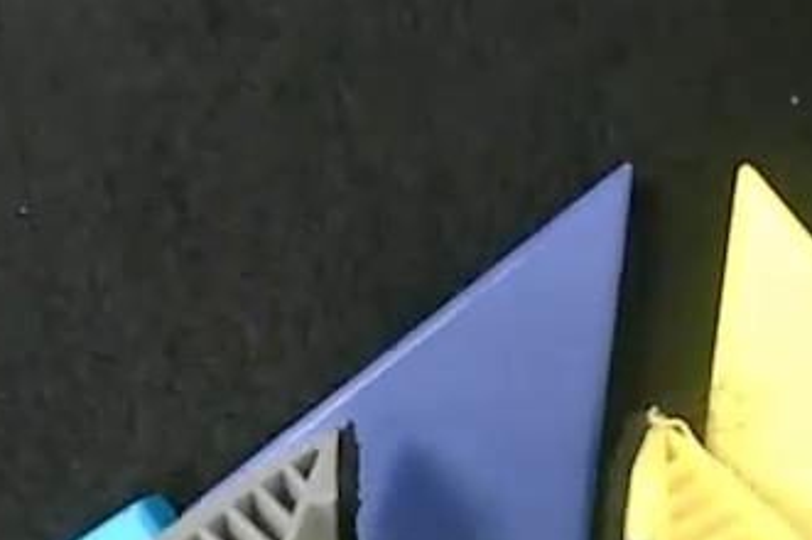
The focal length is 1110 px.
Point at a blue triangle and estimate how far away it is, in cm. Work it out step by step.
Location: (496, 423)
Endpoints: (437, 313), (593, 509)
Size in pixels = sqrt((593 - 437)^2 + (509 - 313)^2) = 251 px
Physical size: about 2.8 cm
Depth = focal length * physical size / size in pixels = 1110 * 2.8 / 251 = 12.4 cm
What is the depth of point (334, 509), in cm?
11.0
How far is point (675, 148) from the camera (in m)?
0.128
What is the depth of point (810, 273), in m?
0.125
